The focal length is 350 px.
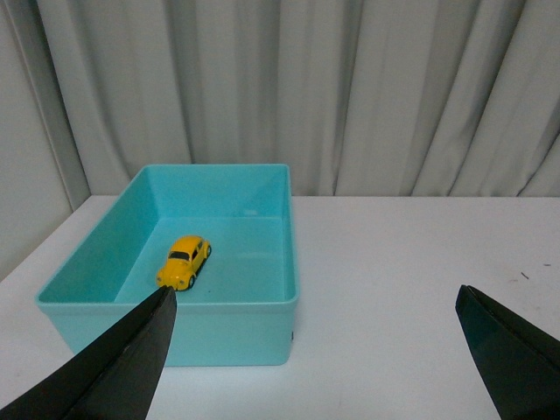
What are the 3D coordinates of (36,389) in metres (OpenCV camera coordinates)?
(-0.044, 0.032, 0.063)

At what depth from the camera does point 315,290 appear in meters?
0.468

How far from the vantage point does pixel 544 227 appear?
24.71 inches

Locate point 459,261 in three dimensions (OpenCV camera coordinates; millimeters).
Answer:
(277, 71, 534)

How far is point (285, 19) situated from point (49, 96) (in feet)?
1.295

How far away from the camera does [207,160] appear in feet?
2.074

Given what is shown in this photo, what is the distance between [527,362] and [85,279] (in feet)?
1.360

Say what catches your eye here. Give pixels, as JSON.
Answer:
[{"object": "bin", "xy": [263, 308]}]

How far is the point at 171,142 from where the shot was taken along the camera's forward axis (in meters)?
0.601

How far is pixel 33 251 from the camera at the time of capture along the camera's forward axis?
1.781 feet

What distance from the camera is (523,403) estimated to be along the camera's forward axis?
77 mm

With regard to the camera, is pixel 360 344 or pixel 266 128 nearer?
pixel 360 344

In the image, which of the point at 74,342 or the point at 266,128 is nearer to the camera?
the point at 74,342

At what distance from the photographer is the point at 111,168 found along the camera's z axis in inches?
24.74

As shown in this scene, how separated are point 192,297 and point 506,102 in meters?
0.573

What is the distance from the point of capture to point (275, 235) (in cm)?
57.3

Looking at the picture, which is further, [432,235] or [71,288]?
[432,235]

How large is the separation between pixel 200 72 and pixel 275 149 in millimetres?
175
